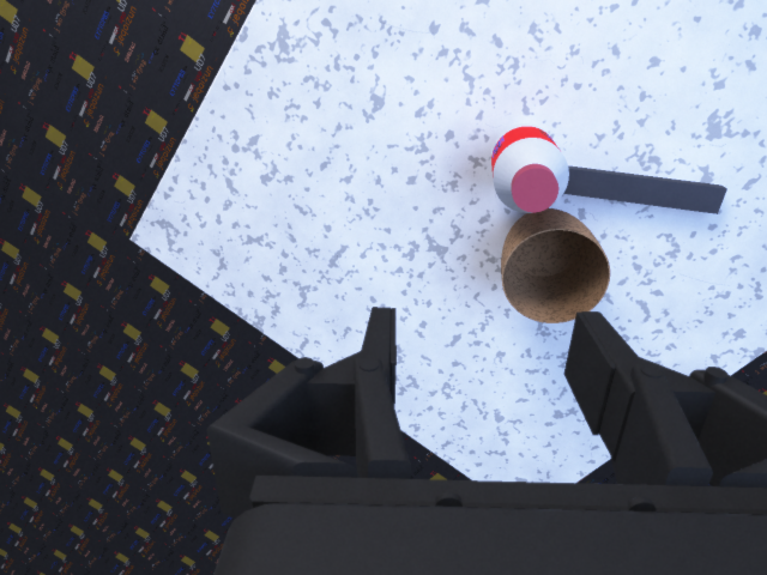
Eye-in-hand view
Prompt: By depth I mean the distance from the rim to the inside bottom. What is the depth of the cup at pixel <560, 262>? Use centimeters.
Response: 7.4

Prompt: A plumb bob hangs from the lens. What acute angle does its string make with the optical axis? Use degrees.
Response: 27

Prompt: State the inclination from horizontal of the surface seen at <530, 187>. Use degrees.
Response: 0

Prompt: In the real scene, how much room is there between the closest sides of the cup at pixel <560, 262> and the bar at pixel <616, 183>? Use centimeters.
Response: 1.4

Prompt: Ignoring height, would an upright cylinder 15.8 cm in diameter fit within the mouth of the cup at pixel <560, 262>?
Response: Nope

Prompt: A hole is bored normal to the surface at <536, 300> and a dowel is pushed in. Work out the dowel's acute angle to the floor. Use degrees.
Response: 4

